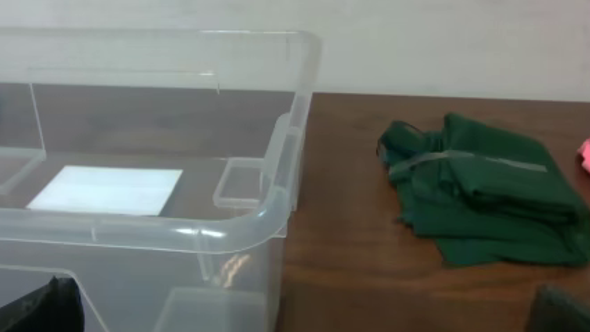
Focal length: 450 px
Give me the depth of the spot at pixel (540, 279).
about 32.6 cm
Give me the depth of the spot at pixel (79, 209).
about 39.7 cm
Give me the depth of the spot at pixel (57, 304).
about 9.0 cm
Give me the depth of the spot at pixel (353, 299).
about 31.6 cm
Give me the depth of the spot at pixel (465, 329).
about 29.2 cm
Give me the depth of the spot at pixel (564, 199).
about 34.9 cm
